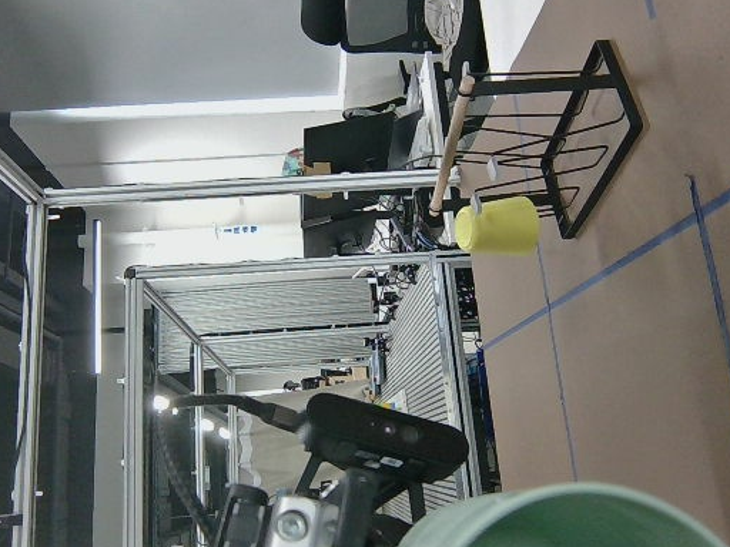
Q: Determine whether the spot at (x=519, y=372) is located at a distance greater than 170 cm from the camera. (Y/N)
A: N
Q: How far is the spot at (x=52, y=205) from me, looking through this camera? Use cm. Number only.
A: 134.8
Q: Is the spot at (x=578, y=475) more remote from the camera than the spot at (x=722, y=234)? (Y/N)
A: Y
